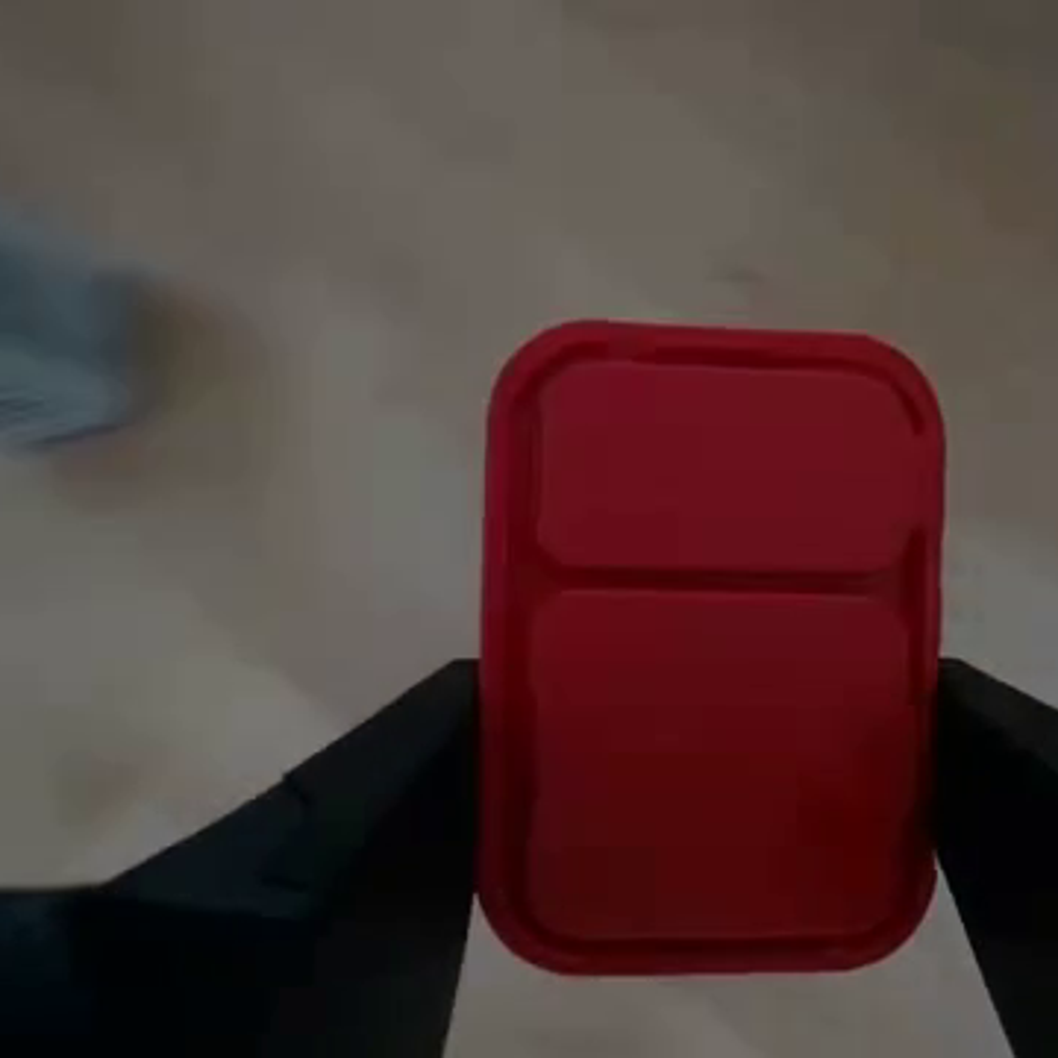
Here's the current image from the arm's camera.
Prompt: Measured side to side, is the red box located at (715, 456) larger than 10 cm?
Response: no

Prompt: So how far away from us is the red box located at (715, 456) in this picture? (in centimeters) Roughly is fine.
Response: 9 cm

